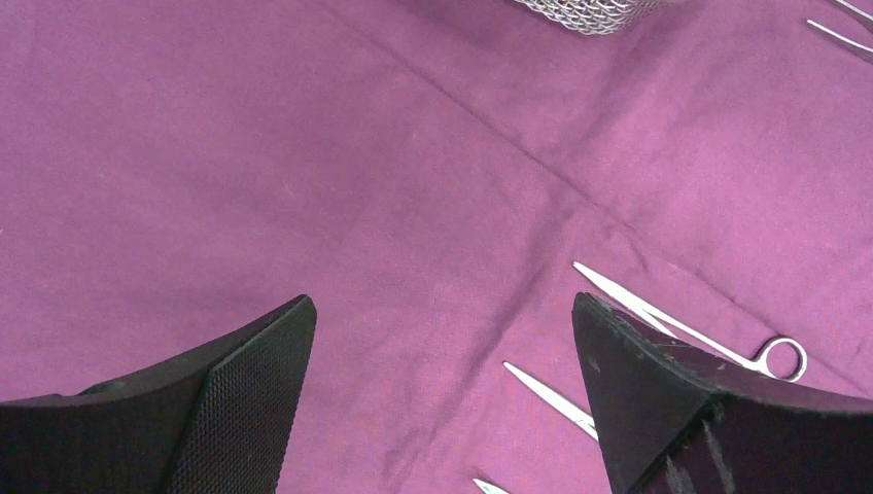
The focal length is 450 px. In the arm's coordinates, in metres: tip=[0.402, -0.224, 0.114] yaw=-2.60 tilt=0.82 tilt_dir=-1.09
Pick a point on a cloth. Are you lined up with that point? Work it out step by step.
Cloth: at (377, 154)
Where the gripper would land if it went straight down: (433, 274)
Error right in the picture ≈ -0.030 m
Error up in the picture ≈ 0.063 m
Picture right, in the arm's axes = (cos(yaw), sin(yaw)) = (cos(-2.60), sin(-2.60)) = (-0.857, -0.516)
Picture up, in the arm's axes = (-sin(yaw), cos(yaw)) = (0.516, -0.857)
Move = error right · picture right + error up · picture up = -0.030 · (-0.857, -0.516) + 0.063 · (0.516, -0.857) = (0.058, -0.039) m
New position = tip + move = (0.402, -0.224) + (0.058, -0.039) = (0.460, -0.263) m
Distance to move = √(0.058² + (-0.039)²) = 0.070 m
Lined up (within 0.02 m)? 0.070 ≥ 0.02, so no
